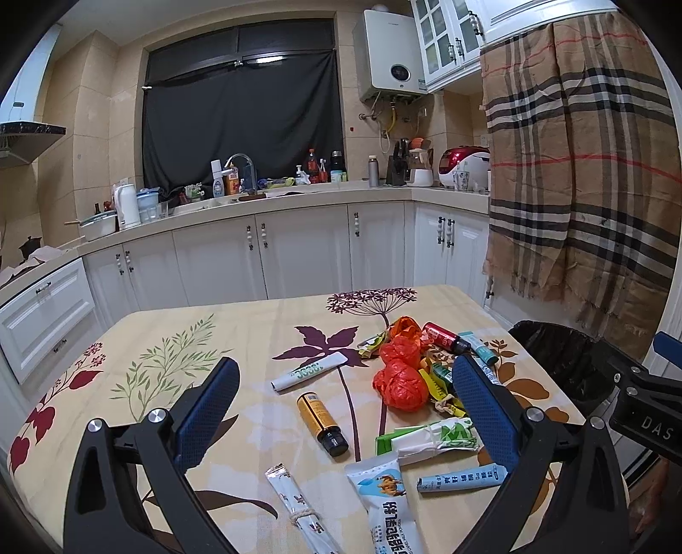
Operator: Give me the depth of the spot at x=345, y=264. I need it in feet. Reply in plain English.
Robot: 4.3ft or so.
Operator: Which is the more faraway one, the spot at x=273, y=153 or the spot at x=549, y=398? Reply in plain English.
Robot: The spot at x=273, y=153 is more distant.
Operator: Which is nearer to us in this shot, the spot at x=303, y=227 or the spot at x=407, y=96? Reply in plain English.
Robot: The spot at x=303, y=227, it seems.
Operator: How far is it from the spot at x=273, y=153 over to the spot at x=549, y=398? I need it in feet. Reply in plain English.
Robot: approx 6.1ft
